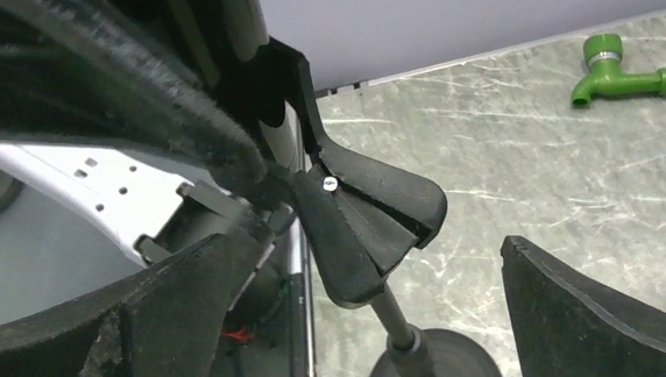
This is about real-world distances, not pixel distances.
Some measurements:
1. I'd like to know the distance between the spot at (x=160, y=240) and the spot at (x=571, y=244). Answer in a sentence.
distance from the spot at (x=160, y=240) to the spot at (x=571, y=244) is roughly 333 millimeters
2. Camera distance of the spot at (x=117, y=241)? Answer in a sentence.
The range from the camera to the spot at (x=117, y=241) is 362 millimeters.
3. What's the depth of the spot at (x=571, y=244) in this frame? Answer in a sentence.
The z-distance from the camera to the spot at (x=571, y=244) is 424 millimeters.
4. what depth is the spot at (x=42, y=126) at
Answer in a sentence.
From the viewpoint of this photo, the spot at (x=42, y=126) is 107 millimeters away.
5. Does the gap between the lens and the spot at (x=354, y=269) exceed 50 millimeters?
yes
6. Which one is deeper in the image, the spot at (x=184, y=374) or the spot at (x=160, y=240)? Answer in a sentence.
Of the spot at (x=160, y=240) and the spot at (x=184, y=374), the one with the larger depth is the spot at (x=160, y=240).
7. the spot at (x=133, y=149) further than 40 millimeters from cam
yes
